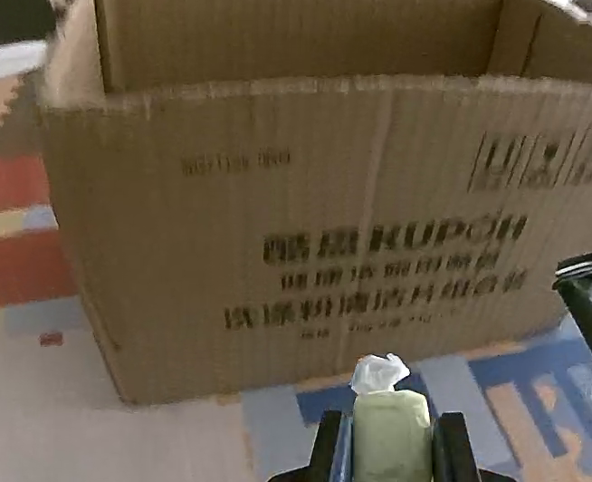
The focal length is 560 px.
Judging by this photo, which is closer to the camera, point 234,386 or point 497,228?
point 497,228

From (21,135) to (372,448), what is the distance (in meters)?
0.41

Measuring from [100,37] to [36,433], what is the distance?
7.48 inches

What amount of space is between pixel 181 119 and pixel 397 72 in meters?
0.19

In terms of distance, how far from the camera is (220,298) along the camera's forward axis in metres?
0.20

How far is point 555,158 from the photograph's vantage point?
0.18 metres

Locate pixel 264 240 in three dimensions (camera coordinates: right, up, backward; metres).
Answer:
(-0.010, 0.000, -0.184)

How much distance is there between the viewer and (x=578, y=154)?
0.18 m

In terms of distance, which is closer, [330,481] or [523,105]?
[330,481]

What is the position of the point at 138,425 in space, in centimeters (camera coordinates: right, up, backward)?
(-7.3, -8.0, -23.2)

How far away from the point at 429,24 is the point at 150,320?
21.4cm

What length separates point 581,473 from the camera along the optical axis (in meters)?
0.21

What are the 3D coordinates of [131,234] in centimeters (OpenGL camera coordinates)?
(-5.2, 0.3, -17.0)

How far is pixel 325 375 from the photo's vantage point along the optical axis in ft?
0.83

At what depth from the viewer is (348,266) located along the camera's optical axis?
201mm

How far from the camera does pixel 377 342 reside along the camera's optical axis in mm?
241

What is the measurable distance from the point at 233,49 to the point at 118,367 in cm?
16.6

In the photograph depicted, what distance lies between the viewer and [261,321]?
21.3 centimetres

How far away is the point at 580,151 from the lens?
7.15 inches

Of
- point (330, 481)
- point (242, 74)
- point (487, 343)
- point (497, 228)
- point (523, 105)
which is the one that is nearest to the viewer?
point (330, 481)

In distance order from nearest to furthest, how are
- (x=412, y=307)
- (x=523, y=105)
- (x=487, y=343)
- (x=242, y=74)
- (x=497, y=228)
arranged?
(x=523, y=105)
(x=497, y=228)
(x=412, y=307)
(x=487, y=343)
(x=242, y=74)

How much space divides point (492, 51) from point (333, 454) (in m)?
0.28

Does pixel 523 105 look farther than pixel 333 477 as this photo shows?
Yes
